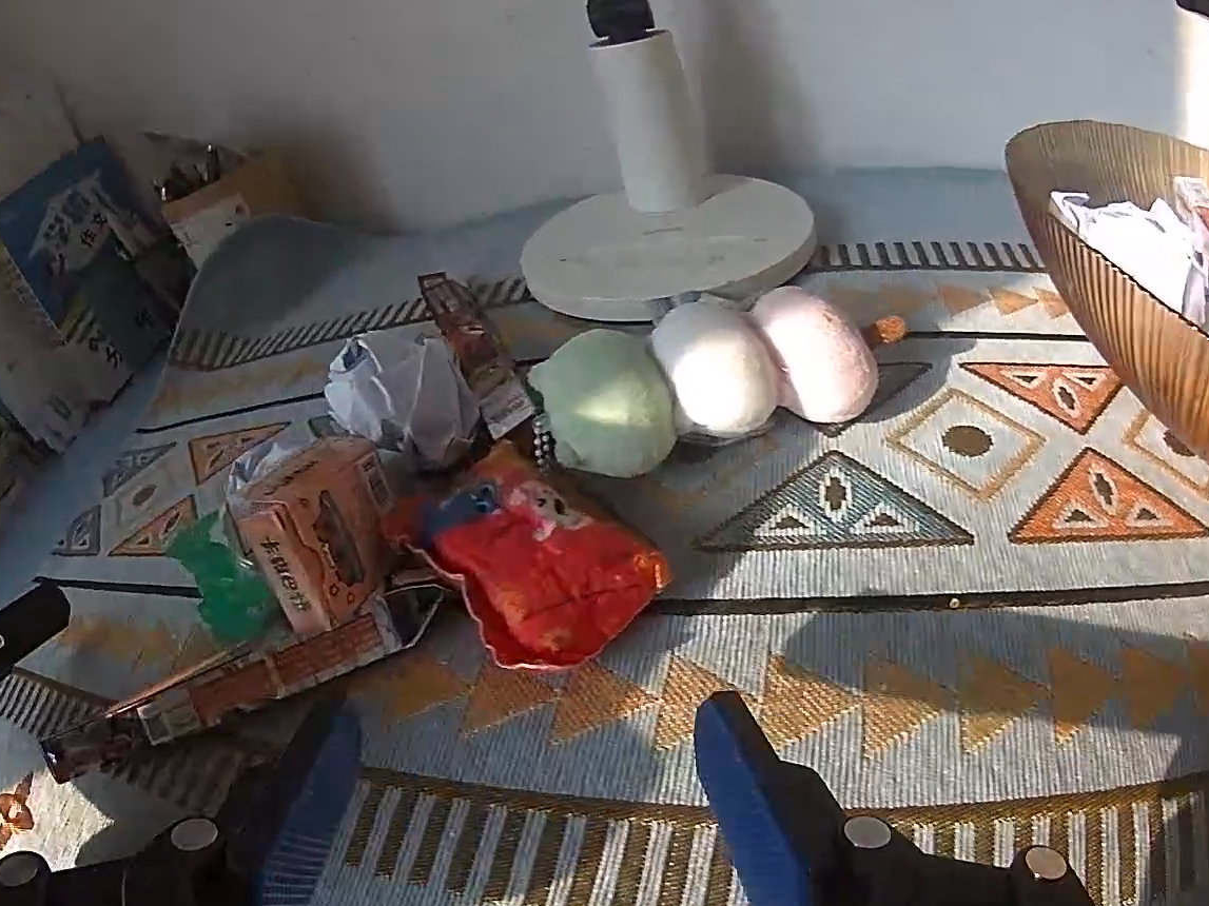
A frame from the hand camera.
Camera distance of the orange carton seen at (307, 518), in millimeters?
About 174 mm.
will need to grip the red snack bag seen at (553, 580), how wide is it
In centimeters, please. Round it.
Maybe 5 cm.
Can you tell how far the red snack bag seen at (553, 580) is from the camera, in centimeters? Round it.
Estimated at 17 cm.
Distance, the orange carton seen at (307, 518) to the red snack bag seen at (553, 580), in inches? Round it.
It's about 3 in.
